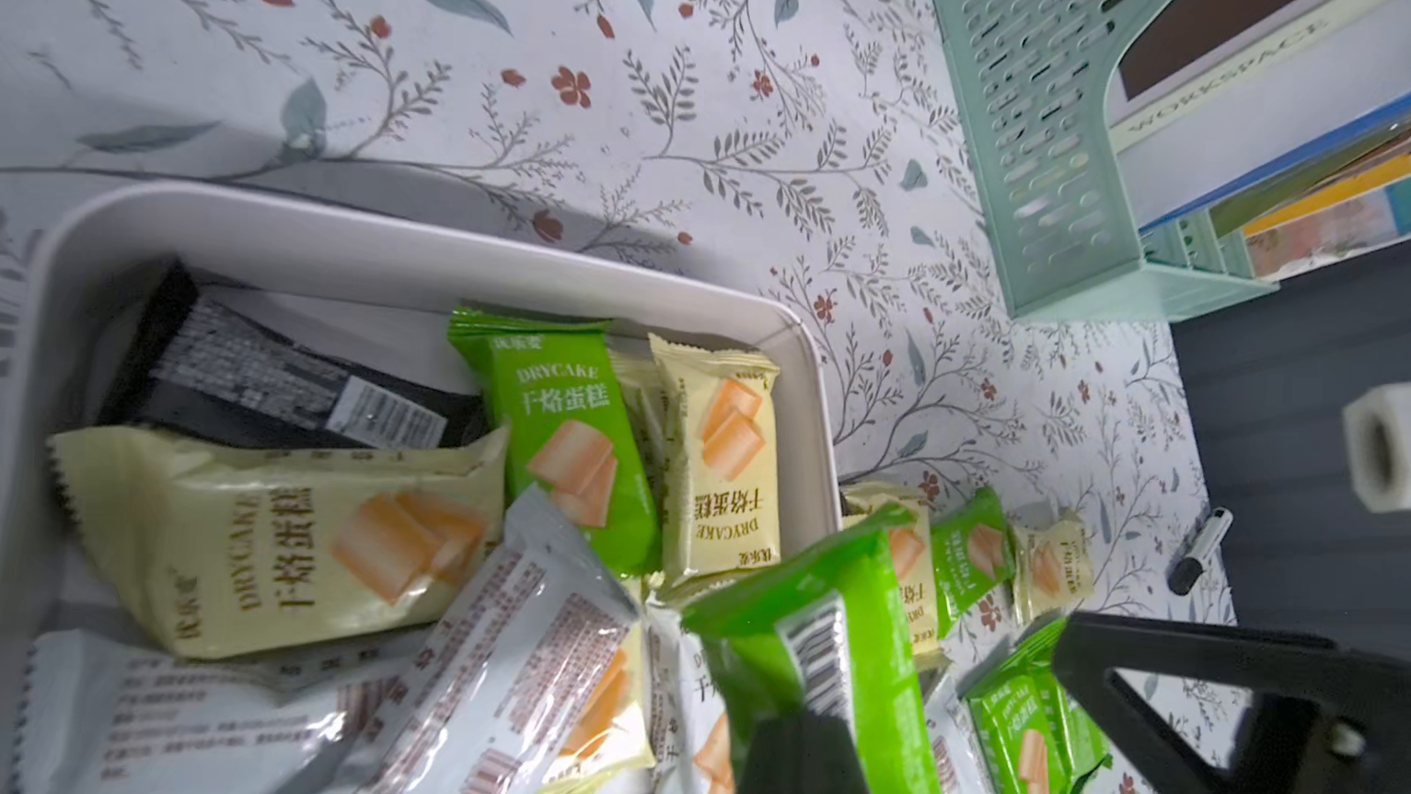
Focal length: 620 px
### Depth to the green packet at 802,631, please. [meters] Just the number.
0.091

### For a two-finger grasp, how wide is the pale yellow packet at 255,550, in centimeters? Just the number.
4.4

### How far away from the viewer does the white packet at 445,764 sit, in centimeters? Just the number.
14.9

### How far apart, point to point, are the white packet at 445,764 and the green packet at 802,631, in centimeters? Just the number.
11.4

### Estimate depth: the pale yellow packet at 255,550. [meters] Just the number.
0.142

